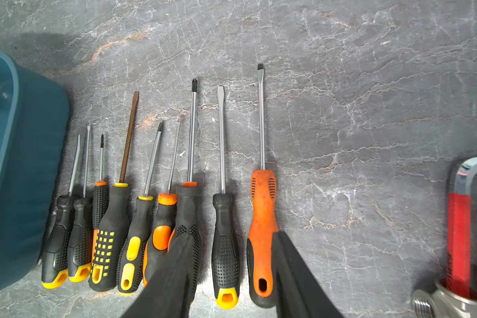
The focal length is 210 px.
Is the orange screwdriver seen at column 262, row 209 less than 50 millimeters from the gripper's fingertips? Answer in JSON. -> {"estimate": false}
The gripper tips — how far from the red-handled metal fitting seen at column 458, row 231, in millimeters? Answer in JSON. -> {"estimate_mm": 181}
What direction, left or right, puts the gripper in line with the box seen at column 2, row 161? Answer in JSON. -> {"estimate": "left"}
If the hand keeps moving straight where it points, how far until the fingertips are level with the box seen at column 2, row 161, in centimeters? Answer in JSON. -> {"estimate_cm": 9.3}
